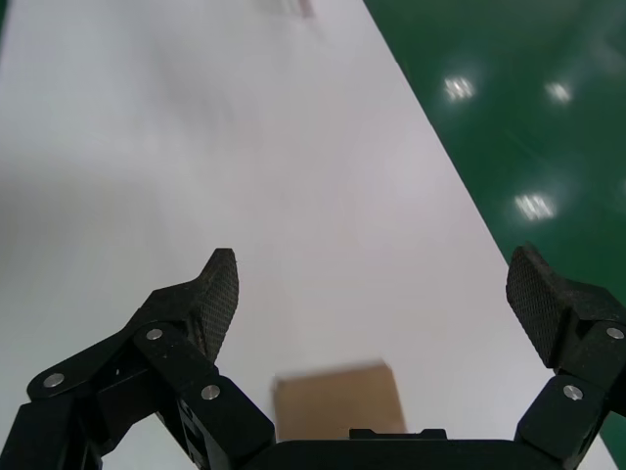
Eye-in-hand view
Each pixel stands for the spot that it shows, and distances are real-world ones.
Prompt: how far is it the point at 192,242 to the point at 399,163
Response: 0.280 meters

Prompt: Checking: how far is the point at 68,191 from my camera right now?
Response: 0.465 meters

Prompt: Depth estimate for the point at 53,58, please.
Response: 0.576 meters

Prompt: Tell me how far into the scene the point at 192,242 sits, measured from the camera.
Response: 0.449 meters

